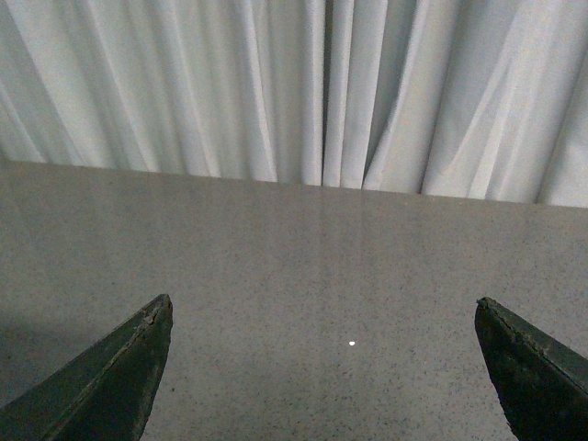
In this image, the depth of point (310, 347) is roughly 14.7 inches.
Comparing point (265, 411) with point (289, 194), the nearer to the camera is point (265, 411).
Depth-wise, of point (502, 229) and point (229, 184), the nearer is point (502, 229).
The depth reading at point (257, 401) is 12.8 inches.
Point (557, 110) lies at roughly 21.0 inches from the camera.
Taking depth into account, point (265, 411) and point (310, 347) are 3.1 inches apart.
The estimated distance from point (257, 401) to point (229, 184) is 17.8 inches.
